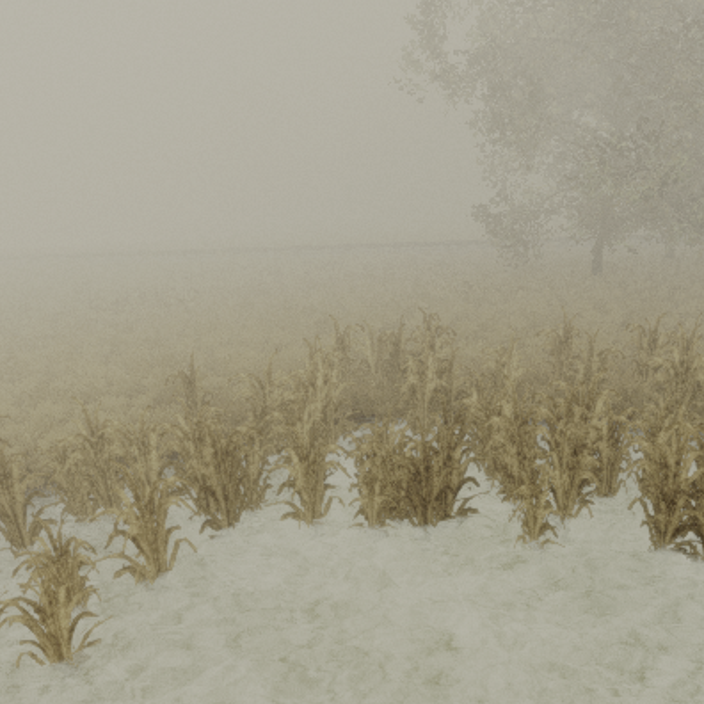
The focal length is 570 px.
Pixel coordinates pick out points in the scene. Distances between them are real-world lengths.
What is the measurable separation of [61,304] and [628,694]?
926 inches

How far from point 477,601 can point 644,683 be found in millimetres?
1939

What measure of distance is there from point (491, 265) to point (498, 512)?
23541 mm

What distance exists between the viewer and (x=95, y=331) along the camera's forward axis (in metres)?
17.8

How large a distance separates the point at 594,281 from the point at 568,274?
3.74ft

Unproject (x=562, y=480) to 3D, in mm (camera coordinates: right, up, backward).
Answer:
(2659, -1630, -6771)

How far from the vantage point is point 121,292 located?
2441 centimetres

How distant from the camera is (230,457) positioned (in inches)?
297

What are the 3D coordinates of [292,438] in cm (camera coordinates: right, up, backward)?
(-84, -130, -835)

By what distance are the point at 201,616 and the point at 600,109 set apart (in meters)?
23.4

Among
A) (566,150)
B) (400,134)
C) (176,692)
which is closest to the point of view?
(176,692)

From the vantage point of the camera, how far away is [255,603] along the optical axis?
6.51m

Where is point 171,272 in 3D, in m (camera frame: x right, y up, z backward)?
(-9.26, 3.88, -31.76)

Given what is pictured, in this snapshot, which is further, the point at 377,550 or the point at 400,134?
the point at 400,134

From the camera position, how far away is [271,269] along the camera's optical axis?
29611mm

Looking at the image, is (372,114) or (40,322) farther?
(372,114)

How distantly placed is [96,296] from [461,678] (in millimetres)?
22532

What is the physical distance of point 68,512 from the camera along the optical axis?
7862 millimetres

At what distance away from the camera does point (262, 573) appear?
7.03 meters

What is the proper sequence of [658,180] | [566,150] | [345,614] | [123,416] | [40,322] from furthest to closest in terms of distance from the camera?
[566,150] → [40,322] → [658,180] → [123,416] → [345,614]

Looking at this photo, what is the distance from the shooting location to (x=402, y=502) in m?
7.35

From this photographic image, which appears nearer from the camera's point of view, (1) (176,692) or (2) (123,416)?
(1) (176,692)
